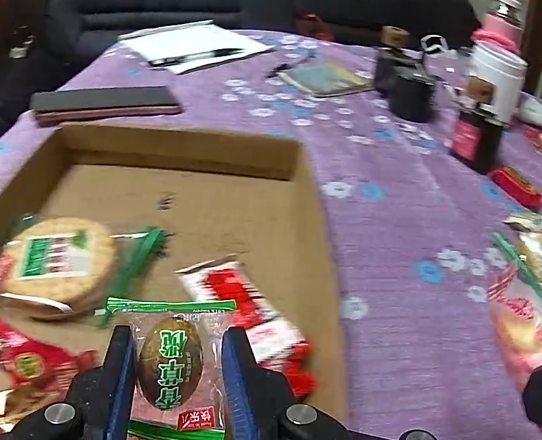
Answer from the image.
the point at column 232, row 177 distance to camera: 322 millimeters
the cardboard tray near column 302, row 200 distance from viewpoint: 282 millimeters
the purple tabletop near column 410, row 188 depth from viewpoint: 350 millimeters
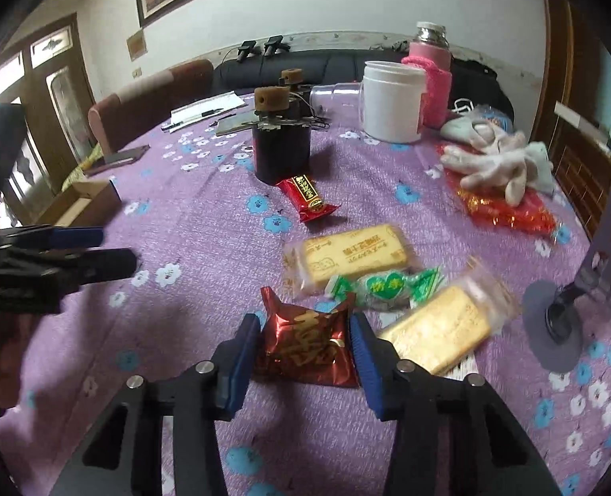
the dark red foil snack packet near column 306, row 341 distance to camera: 109 millimeters
the point at column 205, row 392 distance from viewpoint: 63 millimeters
the point at column 157, row 162 depth from viewpoint: 333 millimeters
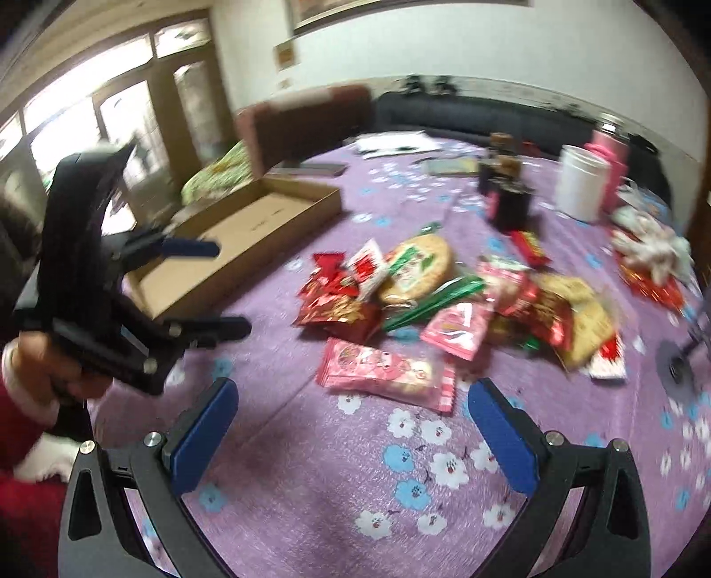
the point at column 487, row 475 distance to camera: 130 millimeters
the pink packet near column 387, row 374 distance from viewpoint: 177 millimeters
the point at column 301, row 446 depth from viewpoint: 163 millimeters
